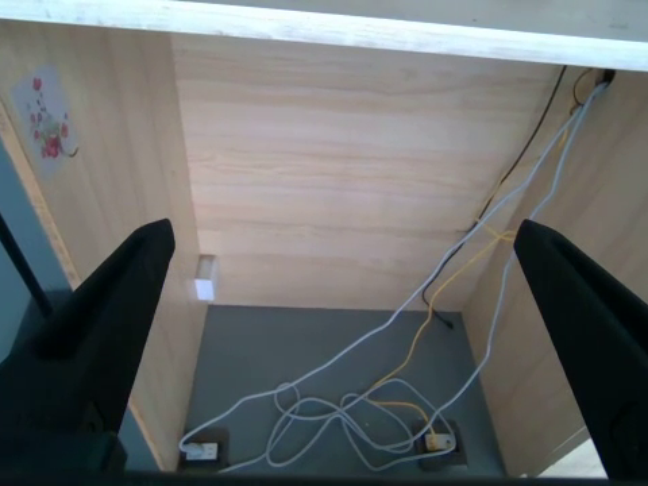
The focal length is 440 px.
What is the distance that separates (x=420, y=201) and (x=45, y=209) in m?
0.781

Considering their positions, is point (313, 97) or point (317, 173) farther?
point (317, 173)

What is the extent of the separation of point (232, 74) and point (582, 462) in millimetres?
967

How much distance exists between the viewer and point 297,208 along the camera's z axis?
3.283 feet

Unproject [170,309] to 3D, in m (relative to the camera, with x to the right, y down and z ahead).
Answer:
(-0.279, 0.123, 0.814)

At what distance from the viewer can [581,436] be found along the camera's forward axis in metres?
0.813

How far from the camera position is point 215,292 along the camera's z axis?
1.066 metres

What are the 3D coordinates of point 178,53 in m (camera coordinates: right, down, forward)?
(-0.241, -0.314, 0.749)

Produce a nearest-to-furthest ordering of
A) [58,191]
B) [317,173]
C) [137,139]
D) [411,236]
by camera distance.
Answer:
[58,191]
[137,139]
[317,173]
[411,236]

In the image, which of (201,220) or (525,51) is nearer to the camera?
(525,51)

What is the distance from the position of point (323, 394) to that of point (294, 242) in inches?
14.92

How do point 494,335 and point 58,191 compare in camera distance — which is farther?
point 494,335

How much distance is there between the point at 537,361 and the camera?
0.937m

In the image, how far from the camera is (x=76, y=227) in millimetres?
429

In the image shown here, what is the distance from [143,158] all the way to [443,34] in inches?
18.59

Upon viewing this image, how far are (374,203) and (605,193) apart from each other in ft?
1.418

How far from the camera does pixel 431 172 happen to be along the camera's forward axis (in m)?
0.955

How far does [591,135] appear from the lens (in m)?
0.817

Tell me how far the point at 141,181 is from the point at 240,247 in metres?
0.479

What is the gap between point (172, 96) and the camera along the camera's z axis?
2.504 ft

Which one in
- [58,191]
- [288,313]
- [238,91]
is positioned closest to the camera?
[58,191]

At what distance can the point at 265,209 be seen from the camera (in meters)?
0.998

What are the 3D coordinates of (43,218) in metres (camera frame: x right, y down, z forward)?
(-0.241, -0.021, 0.383)
